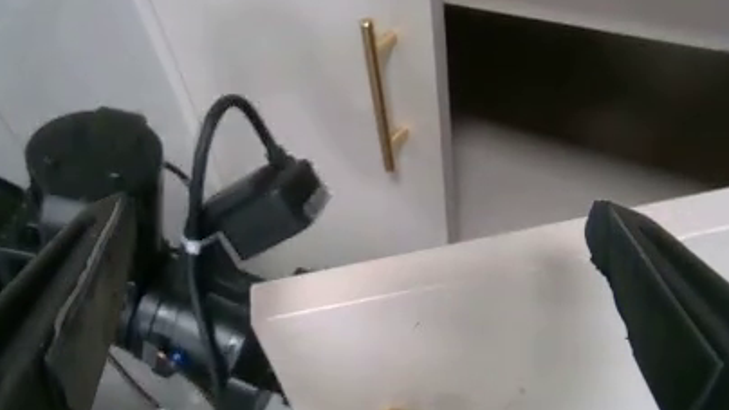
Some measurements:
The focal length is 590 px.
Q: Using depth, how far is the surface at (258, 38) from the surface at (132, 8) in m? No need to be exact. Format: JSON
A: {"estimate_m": 0.22}
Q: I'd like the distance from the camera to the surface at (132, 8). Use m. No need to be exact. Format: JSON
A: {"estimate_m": 0.70}
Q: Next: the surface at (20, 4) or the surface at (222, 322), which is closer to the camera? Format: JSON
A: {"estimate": "surface at (222, 322)"}
